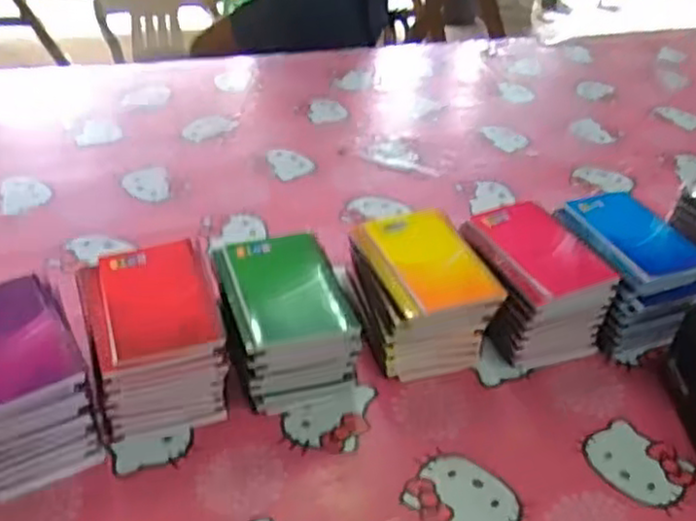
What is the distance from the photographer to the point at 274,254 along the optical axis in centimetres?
63.0

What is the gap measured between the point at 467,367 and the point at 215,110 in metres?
0.570

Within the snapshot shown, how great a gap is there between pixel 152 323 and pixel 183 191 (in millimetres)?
335

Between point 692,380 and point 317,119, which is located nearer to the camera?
point 692,380

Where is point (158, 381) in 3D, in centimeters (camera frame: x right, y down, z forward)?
(-14.3, 9.1, 54.1)

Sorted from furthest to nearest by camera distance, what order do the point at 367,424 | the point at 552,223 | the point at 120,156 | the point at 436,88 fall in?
1. the point at 436,88
2. the point at 120,156
3. the point at 552,223
4. the point at 367,424

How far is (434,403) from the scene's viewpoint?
0.621m

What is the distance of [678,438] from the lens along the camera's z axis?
60.4cm

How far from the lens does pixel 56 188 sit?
83.3cm

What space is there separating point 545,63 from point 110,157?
2.510 feet

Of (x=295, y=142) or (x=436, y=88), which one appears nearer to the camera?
(x=295, y=142)

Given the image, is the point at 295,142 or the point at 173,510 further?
the point at 295,142

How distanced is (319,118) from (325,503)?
2.050 feet

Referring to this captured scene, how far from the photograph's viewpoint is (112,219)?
806 millimetres

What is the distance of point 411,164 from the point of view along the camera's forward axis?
94.4 centimetres

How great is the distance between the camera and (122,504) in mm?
527

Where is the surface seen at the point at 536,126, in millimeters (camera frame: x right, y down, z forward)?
(285, -202, 1086)

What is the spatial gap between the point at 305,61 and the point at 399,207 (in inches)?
17.79

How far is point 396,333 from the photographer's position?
607 mm

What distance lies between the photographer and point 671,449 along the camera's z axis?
23.47 inches

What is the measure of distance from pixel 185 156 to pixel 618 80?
758 mm

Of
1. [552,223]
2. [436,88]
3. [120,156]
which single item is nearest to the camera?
[552,223]

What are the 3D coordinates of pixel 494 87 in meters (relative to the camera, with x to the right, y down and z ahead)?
(0.235, -0.277, 1.149)
